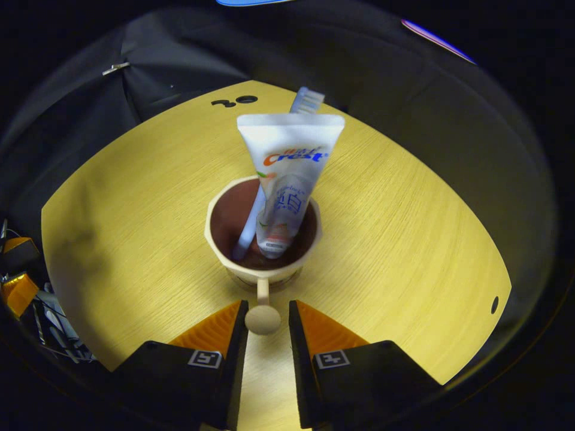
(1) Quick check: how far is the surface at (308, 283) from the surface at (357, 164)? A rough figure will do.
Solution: about 11 inches
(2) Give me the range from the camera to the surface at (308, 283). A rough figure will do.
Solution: about 9 inches
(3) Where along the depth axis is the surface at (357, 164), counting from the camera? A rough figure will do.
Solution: about 14 inches
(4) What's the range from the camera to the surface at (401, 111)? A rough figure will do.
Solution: about 13 inches
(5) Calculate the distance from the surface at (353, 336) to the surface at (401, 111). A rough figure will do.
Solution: about 19 inches
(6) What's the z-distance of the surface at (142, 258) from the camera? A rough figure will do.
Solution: about 9 inches
